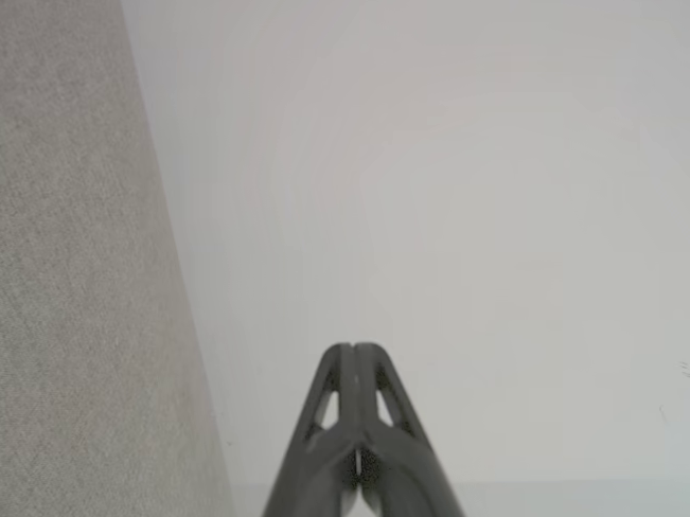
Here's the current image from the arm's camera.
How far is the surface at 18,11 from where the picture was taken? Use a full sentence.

The distance between the camera and the surface at 18,11 comes out to 21.0 centimeters.

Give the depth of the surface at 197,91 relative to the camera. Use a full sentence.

The distance from the camera to the surface at 197,91 is 51.2 centimeters.

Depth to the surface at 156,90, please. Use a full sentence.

The camera is separated from the surface at 156,90 by 51.4 centimeters.

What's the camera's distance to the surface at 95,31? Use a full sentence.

The surface at 95,31 lies at roughly 26.9 centimeters from the camera.

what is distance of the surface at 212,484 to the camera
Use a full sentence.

From the lens, the surface at 212,484 is about 43.8 centimeters away.

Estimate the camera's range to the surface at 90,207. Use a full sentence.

Judging by eye, the surface at 90,207 is 25.7 centimeters from the camera.

